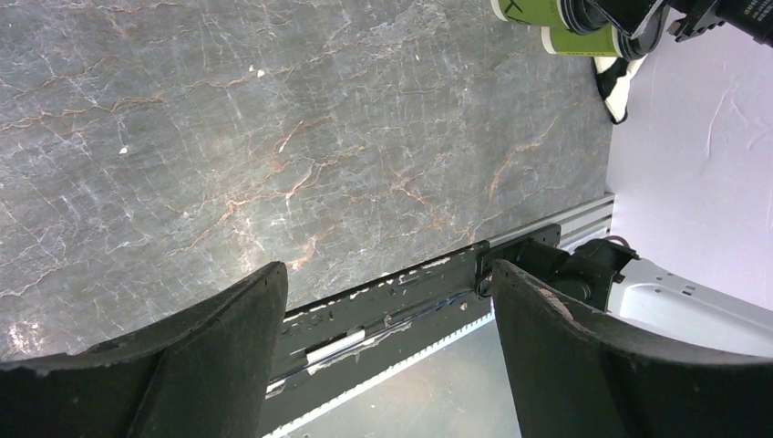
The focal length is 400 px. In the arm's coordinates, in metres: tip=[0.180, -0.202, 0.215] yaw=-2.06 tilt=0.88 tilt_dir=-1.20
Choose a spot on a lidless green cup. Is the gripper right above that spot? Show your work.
Lidless green cup: at (572, 17)
Spot straight below the gripper: (223, 192)
Offset right in the image ≈ 0.318 m
Offset up in the image ≈ 0.149 m
Image right, in the arm's axes = (cos(yaw), sin(yaw)) = (cos(-2.06), sin(-2.06)) = (-0.470, -0.883)
Image up, in the arm's axes = (-sin(yaw), cos(yaw)) = (0.883, -0.470)
Move = offset right * image right + offset up * image up = 0.318 * (-0.470, -0.883) + 0.149 * (0.883, -0.470) = (-0.018, -0.351) m
New position = tip + move = (0.180, -0.202) + (-0.018, -0.351) = (0.162, -0.553) m
Distance to move = sqrt((-0.018)^2 + (-0.351)^2) = 0.351 m
Lined up (within 0.02 m)? 0.351 >= 0.02, so no
